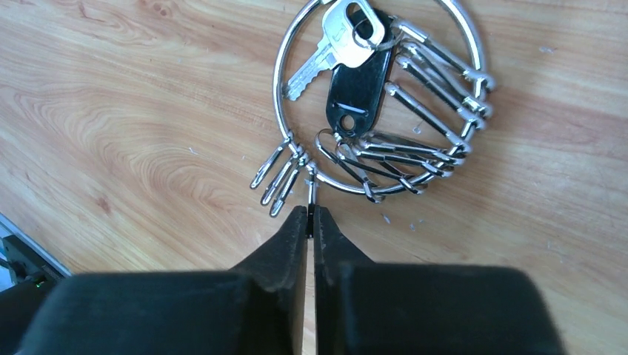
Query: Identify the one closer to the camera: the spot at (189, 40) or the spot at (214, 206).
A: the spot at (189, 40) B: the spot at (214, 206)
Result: A
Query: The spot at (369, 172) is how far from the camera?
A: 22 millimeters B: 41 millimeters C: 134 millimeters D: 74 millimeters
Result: C
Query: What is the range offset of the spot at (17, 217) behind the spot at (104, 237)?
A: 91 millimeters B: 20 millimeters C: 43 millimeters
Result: A
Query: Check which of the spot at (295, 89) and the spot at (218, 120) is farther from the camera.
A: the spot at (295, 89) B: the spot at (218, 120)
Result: B
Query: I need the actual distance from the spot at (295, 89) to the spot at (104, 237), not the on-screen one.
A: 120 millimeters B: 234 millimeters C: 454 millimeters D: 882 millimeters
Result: B
